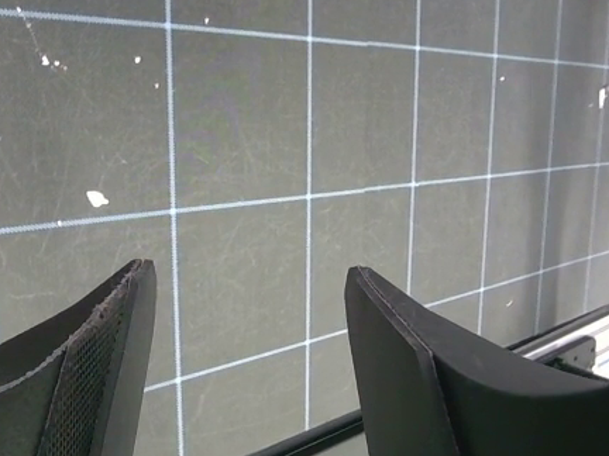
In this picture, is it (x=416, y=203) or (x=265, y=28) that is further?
(x=416, y=203)

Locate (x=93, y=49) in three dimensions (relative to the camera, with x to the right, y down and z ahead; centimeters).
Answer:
(-11.3, -9.5, 28.4)

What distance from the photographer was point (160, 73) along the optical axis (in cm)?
30.9

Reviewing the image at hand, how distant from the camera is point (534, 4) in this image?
528 millimetres

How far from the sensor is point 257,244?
0.371 m

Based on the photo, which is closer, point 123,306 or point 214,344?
point 123,306

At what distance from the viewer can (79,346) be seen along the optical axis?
0.282ft

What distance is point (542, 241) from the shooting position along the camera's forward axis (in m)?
0.601

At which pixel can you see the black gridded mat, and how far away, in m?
(233, 72), 0.339 m

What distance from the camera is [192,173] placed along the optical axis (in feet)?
1.091

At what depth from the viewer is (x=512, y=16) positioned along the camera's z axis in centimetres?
50.9

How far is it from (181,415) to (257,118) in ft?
0.648

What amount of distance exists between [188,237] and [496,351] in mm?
270

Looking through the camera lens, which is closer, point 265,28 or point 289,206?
point 265,28

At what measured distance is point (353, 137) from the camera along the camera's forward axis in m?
0.410

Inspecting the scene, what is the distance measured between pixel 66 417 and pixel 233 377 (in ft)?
1.009

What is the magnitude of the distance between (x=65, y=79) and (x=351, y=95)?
8.00 inches

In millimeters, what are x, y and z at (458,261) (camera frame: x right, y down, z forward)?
(139, 29, 514)
